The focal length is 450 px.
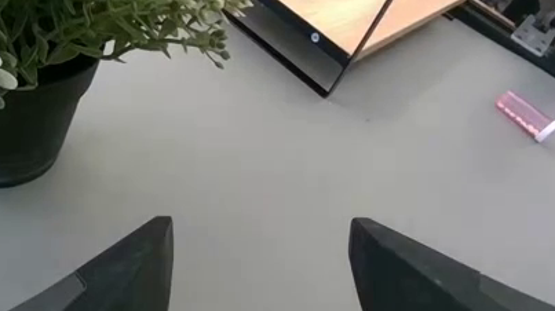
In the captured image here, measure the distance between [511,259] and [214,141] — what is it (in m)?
0.231

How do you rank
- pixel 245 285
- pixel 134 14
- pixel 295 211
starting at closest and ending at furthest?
pixel 134 14 → pixel 245 285 → pixel 295 211

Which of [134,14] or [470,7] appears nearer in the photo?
[134,14]

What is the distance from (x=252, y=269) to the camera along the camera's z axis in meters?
0.250

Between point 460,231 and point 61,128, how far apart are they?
279mm

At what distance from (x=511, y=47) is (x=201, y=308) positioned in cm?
61.1

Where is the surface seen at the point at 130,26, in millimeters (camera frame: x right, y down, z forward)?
(-48, -42, 140)

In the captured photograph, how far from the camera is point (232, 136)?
31.0cm

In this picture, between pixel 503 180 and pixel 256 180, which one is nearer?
pixel 256 180

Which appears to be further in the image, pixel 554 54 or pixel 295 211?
pixel 554 54

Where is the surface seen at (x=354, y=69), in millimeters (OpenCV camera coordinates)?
(71, -81, 433)

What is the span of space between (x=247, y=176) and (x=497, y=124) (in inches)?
11.79

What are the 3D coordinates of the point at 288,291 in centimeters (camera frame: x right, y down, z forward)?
(0.5, 7.6, 25.1)

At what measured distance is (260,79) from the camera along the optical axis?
364 millimetres

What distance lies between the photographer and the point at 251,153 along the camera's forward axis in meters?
0.307

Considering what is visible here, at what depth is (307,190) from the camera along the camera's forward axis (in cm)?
30.5

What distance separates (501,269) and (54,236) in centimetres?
29.6

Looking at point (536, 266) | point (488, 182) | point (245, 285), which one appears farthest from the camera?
point (488, 182)

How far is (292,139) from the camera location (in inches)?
13.07

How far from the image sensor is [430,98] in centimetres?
45.0

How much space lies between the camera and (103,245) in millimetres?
223

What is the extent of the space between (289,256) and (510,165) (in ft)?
0.854

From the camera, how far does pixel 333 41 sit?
0.371 metres
